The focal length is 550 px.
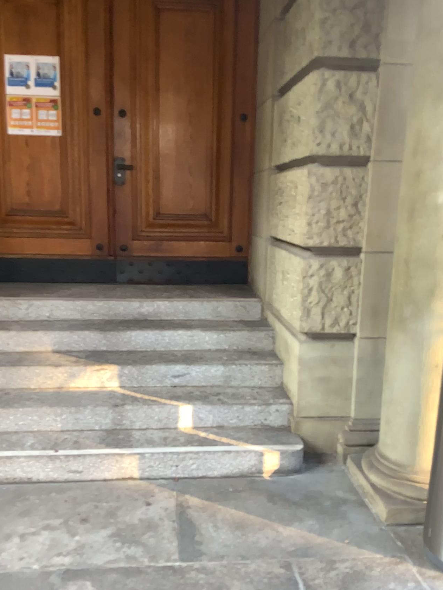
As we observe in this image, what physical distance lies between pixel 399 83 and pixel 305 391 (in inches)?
72.0

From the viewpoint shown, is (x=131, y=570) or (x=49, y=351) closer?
(x=131, y=570)

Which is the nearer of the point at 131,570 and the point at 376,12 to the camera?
the point at 131,570

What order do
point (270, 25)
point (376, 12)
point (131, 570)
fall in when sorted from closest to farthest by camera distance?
point (131, 570) < point (376, 12) < point (270, 25)

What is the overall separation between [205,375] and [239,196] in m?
1.78

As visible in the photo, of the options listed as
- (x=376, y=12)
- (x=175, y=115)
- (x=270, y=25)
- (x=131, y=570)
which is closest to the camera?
(x=131, y=570)

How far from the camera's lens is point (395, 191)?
312 cm

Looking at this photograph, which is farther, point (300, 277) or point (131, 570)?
point (300, 277)

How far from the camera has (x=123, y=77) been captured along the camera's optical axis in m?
4.50

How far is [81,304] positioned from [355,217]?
2.20 meters

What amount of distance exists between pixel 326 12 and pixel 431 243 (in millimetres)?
1505

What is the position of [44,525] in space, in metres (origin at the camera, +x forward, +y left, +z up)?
(2.56, 0.83, -1.08)

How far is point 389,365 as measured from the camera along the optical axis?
2.85 metres

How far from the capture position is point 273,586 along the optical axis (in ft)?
7.28

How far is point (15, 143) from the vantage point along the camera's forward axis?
4.50 m

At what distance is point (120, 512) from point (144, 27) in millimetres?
3669

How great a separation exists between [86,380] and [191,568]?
1.56 metres

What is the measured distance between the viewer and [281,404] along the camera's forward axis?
138 inches

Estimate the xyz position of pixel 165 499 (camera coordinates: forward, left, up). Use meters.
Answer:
(2.83, 0.29, -1.05)

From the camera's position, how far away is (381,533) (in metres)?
2.60

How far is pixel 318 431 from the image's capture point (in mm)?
3403

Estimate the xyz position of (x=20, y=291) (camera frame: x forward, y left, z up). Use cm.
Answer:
(437, 160, 3)

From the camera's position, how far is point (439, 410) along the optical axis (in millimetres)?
2372
